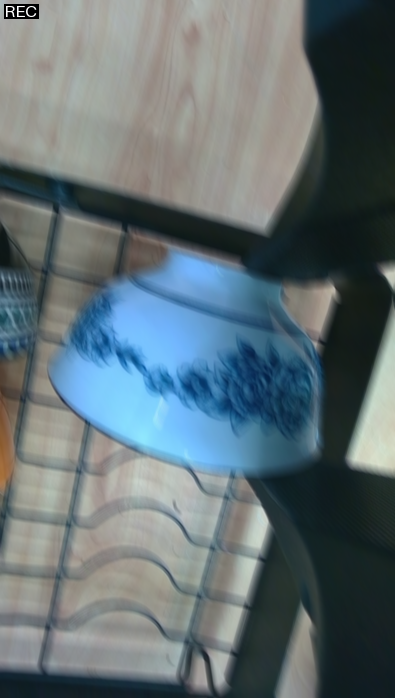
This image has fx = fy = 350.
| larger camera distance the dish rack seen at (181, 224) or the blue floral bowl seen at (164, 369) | dish rack |
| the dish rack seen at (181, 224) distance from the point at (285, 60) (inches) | 5.2 |
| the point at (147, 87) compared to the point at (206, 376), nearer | point at (206, 376) |
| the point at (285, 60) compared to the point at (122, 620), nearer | point at (285, 60) |
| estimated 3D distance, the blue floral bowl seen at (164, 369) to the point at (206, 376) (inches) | 0.4 |
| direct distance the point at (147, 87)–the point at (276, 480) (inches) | 8.5 |
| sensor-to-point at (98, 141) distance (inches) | 7.8 |
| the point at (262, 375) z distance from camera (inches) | 3.9 |
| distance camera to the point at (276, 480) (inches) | 3.9 |
